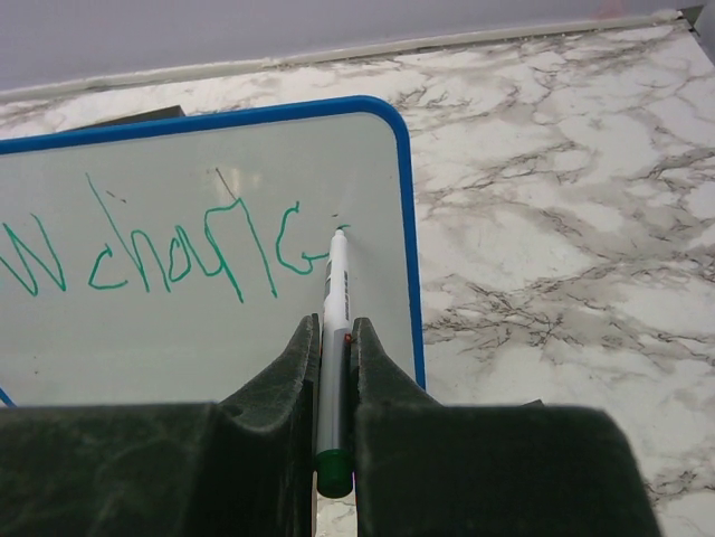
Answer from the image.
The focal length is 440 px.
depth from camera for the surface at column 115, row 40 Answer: 581 mm
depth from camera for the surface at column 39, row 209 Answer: 222 mm
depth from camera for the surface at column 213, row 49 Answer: 595 mm
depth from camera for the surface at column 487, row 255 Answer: 379 mm
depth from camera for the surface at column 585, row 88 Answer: 477 mm
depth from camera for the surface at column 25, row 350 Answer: 279 mm
